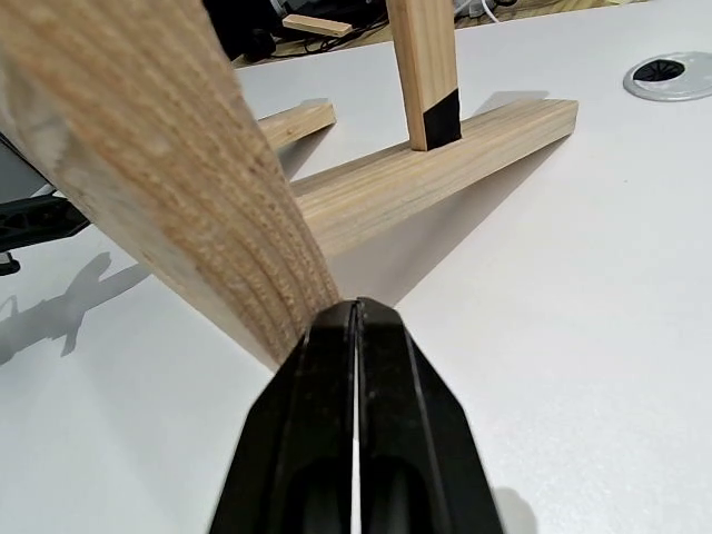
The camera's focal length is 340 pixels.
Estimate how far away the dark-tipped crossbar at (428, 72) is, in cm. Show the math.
Real size ≈ 2.6 cm
Opposite edges: (400, 76), (456, 70)
Apparent size = √((456 − 400)² + (76 − 70)²) = 56 px
Depth = focal length × real size / apparent size = 340 × 2.6 / 56 = 15.8 cm
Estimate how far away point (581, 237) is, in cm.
16.6
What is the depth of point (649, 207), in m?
0.162
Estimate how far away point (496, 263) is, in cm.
17.5
